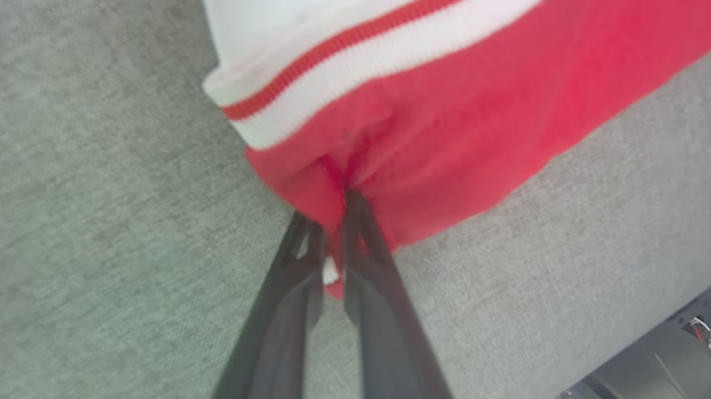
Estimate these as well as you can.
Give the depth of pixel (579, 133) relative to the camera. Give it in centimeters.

~11.6 cm

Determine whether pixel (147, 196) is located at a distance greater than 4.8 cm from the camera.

yes

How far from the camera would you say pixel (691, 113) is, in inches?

~5.0 in

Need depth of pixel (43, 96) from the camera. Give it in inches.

~3.2 in

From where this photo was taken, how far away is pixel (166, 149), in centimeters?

~9.0 cm

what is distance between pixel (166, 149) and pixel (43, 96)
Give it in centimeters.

~2.7 cm

